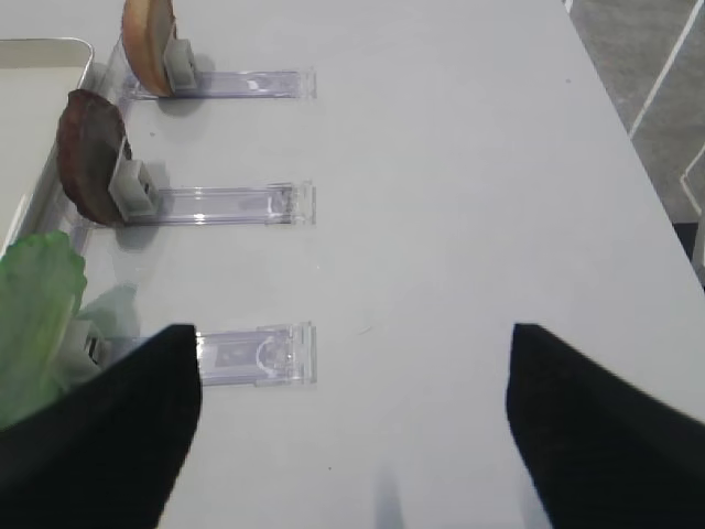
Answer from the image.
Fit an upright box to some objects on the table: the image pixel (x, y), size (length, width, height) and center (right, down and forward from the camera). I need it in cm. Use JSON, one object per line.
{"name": "clear plastic holder", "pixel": [136, 196], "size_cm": [13.8, 3.6, 4.3], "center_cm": [-10.0, -5.6, 39.7]}

